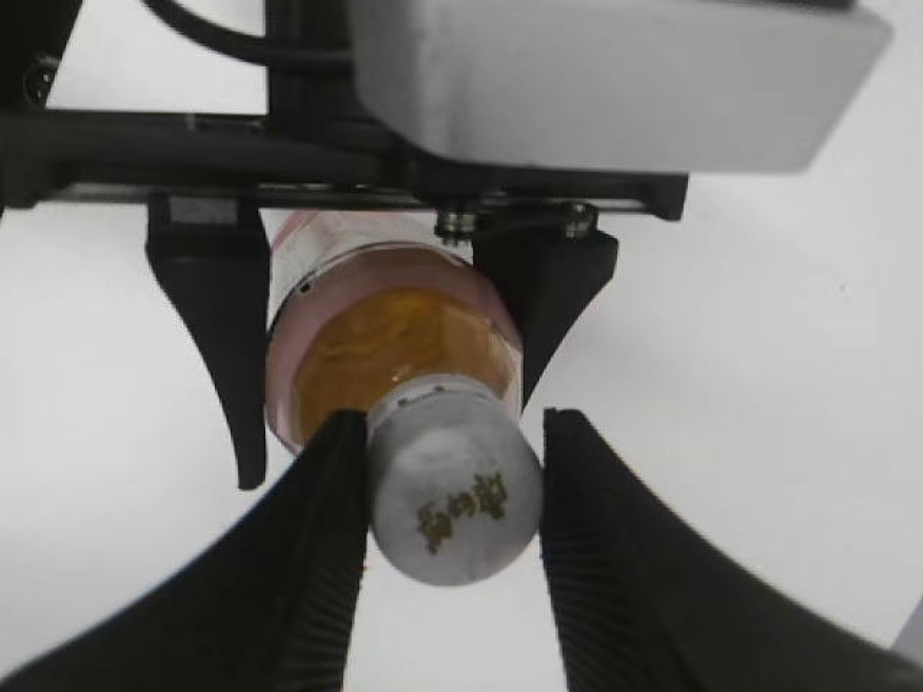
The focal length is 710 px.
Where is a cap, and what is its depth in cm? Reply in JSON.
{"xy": [456, 472], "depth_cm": 10.6}
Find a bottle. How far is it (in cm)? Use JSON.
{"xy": [390, 330], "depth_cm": 14.3}
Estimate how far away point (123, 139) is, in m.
0.13
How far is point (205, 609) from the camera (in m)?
0.07
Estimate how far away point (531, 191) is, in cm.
15.7
